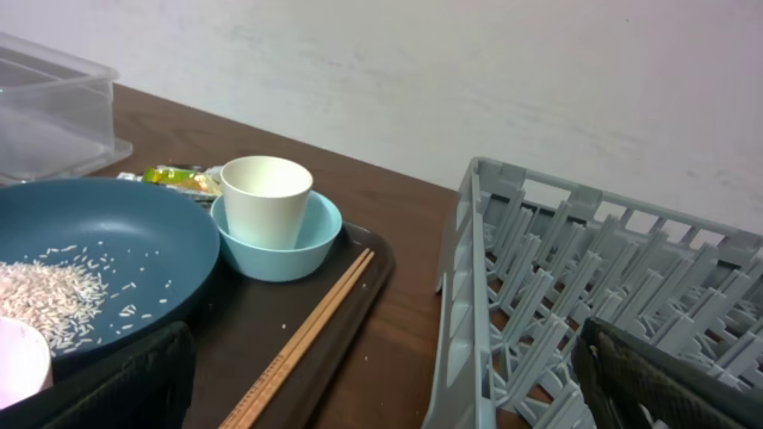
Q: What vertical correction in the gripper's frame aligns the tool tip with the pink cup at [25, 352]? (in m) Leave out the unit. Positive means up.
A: -0.048
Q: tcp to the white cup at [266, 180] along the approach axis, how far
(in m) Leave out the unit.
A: 0.257
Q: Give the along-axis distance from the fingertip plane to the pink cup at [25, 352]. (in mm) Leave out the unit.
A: 48
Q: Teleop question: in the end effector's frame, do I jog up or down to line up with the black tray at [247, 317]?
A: down
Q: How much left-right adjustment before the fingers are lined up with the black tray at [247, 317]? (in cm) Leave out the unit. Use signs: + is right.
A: -10.5
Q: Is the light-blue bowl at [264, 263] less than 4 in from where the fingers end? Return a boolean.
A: false
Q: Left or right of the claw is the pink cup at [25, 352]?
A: left
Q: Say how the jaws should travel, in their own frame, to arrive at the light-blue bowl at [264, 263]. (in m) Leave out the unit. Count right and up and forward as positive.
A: (-0.099, -0.106, 0.210)
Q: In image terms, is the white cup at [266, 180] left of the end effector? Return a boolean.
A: true
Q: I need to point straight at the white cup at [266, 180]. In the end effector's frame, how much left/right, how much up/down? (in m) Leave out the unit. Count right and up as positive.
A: (-0.102, -0.047)
